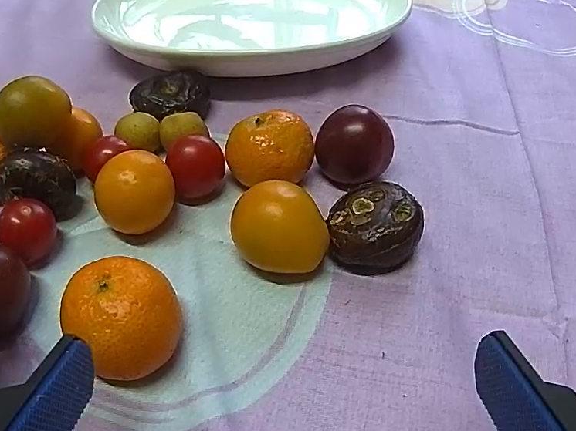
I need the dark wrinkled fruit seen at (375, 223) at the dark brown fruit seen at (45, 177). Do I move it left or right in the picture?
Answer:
left
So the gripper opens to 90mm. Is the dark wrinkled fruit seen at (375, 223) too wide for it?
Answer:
no
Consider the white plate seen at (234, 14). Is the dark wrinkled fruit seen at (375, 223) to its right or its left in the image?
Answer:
right
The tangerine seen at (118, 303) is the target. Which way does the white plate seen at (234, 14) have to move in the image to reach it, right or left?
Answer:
left
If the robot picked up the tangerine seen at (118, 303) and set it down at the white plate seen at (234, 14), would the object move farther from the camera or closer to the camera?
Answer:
farther
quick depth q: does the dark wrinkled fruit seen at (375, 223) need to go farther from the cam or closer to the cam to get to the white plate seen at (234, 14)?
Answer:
farther
